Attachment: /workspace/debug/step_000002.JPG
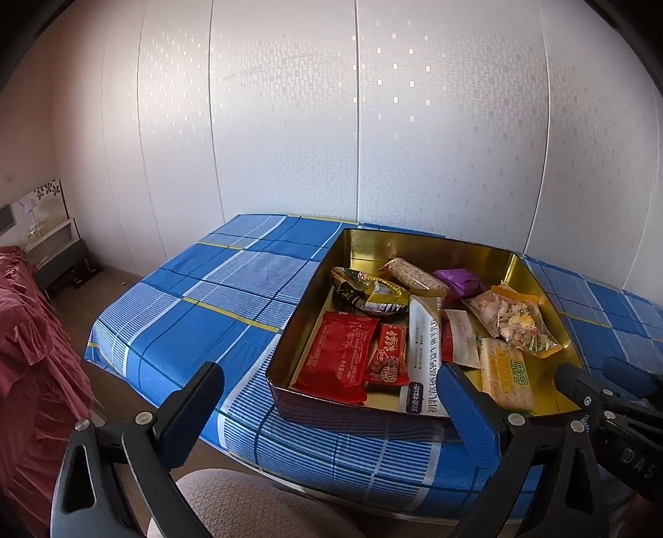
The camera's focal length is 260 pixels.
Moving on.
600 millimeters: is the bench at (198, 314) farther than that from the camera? no
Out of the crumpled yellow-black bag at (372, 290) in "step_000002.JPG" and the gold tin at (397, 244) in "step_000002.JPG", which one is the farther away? Of the crumpled yellow-black bag at (372, 290) in "step_000002.JPG" and the gold tin at (397, 244) in "step_000002.JPG", the one with the larger depth is the gold tin.
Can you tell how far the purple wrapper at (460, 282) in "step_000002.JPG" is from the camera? The camera sees the purple wrapper at (460, 282) in "step_000002.JPG" at a depth of 309 millimeters.
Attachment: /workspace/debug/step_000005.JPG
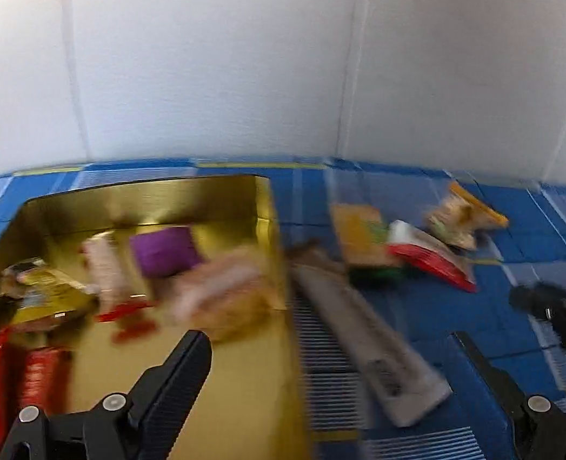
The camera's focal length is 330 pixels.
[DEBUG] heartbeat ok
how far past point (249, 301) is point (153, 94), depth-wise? The depth offset of point (153, 94) relative to point (249, 301) is 176 millimeters.
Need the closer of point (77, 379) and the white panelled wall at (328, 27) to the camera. The nearer to the camera, of point (77, 379) and the white panelled wall at (328, 27), is point (77, 379).
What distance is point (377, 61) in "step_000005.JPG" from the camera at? The depth at point (377, 61) in "step_000005.JPG" is 379 millimeters.
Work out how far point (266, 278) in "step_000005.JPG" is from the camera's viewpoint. The camera's distance to point (266, 278) in "step_000005.JPG" comes out to 245 millimeters.
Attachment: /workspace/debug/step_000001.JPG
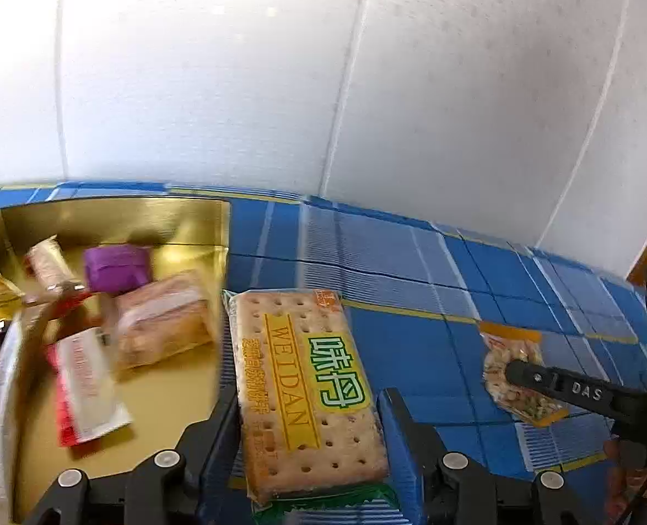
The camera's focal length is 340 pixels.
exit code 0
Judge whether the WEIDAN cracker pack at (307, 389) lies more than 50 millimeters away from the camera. yes
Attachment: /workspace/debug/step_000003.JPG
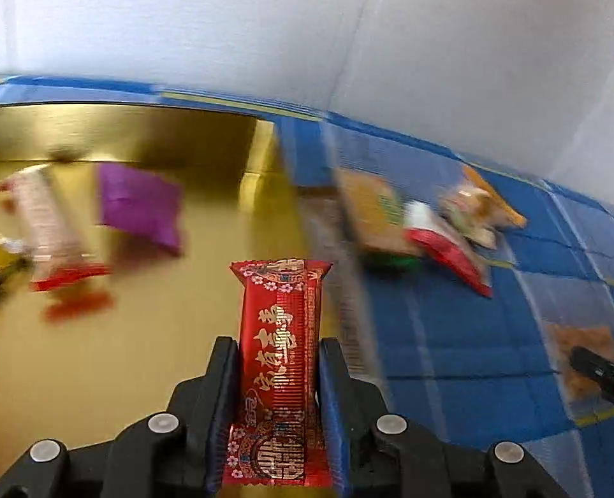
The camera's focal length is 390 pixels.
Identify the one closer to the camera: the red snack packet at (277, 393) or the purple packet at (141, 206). Of the red snack packet at (277, 393) and the purple packet at (141, 206), the camera is closer to the red snack packet.
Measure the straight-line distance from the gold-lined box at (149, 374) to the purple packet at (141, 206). From the gold-lined box at (149, 374) to the purple packet at (141, 206) it is 101 millimeters.
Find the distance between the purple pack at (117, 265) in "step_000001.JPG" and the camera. Seen from the camera, the purple pack at (117, 265) in "step_000001.JPG" lies at a depth of 239 millimeters.
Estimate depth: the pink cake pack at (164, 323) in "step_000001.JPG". The camera's distance to the pink cake pack at (164, 323) in "step_000001.JPG" comes out to 210 millimeters.
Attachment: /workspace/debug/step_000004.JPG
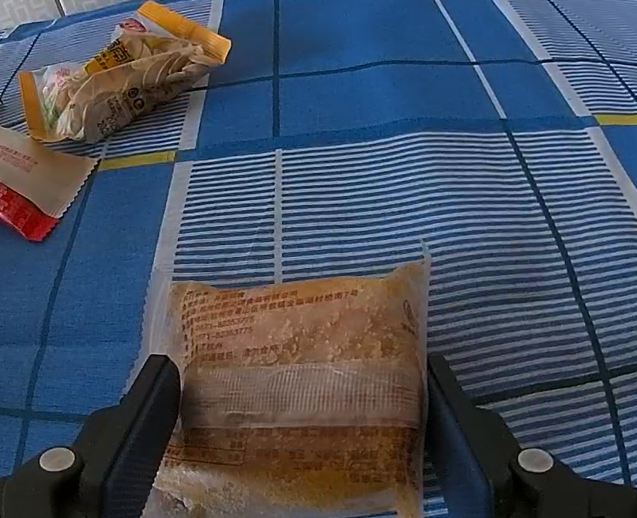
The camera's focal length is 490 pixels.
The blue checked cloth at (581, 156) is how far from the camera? The blue checked cloth at (581, 156) lies at roughly 173 millimeters from the camera.
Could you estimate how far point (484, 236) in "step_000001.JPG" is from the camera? From the look of it, point (484, 236) in "step_000001.JPG" is 470 millimeters from the camera.
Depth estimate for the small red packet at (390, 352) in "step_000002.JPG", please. The picture puts the small red packet at (390, 352) in "step_000002.JPG" at a depth of 227 millimeters.
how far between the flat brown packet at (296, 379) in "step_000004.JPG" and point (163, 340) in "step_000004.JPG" The distance from the flat brown packet at (296, 379) in "step_000004.JPG" to point (163, 340) in "step_000004.JPG" is 55 millimeters.
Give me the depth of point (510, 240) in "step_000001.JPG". The range from the camera to point (510, 240) in "step_000001.JPG" is 489 millimeters.
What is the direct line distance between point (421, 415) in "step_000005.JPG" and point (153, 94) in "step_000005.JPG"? Straight-line distance, point (421, 415) in "step_000005.JPG" to point (153, 94) in "step_000005.JPG": 469 millimeters.
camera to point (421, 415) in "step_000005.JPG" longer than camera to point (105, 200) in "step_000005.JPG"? no
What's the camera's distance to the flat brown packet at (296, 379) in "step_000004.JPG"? The estimated depth of the flat brown packet at (296, 379) in "step_000004.JPG" from the camera is 106 millimeters.
